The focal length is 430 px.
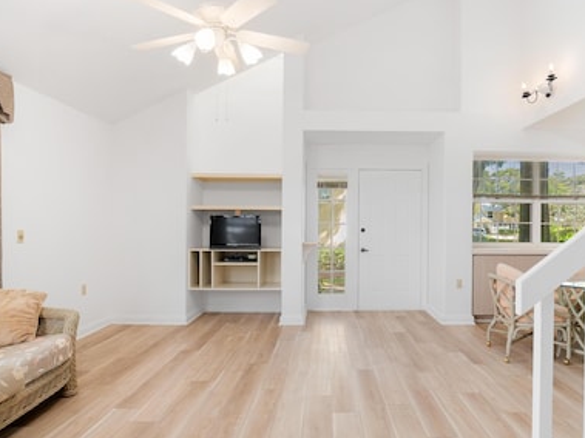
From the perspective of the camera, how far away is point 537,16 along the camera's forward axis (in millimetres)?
4516

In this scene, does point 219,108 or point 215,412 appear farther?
point 219,108

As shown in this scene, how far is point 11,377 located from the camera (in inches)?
96.8

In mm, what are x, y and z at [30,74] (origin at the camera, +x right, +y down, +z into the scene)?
(-2140, -1189, 3780)

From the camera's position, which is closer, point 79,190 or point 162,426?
point 162,426

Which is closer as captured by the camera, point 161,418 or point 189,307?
point 161,418

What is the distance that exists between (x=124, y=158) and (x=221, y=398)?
337 centimetres

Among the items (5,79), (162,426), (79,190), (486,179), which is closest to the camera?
(162,426)

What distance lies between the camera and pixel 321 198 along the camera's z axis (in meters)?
5.84

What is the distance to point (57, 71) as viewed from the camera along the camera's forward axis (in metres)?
3.89

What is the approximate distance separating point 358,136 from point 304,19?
1459mm

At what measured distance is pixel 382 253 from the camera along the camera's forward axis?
18.8 feet

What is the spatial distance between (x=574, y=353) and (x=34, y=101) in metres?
5.44

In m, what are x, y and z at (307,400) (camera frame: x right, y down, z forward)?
(0.12, 1.24, 2.88)

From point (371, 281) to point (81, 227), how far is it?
352 cm

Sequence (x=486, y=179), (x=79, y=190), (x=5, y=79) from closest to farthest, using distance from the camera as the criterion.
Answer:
(x=5, y=79)
(x=79, y=190)
(x=486, y=179)

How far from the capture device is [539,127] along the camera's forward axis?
15.6 feet

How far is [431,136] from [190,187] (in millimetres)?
3026

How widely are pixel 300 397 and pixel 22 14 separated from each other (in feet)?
10.7

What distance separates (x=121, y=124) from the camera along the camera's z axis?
5279mm

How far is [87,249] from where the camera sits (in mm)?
4752

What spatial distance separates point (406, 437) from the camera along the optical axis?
7.57 ft

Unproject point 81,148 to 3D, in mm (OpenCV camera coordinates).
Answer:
(-2158, -723, 4669)
